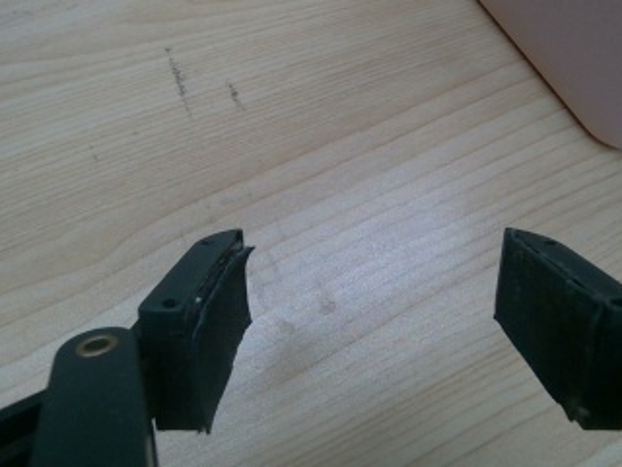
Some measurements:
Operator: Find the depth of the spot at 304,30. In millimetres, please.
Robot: 199 mm
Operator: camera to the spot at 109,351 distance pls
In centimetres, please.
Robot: 6.7 cm
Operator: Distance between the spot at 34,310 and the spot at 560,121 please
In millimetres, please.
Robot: 222 mm
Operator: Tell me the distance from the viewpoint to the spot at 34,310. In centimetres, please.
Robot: 15.7 cm
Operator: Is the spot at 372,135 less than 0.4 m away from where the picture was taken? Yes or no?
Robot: yes
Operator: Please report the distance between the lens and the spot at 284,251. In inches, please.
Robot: 6.3 in
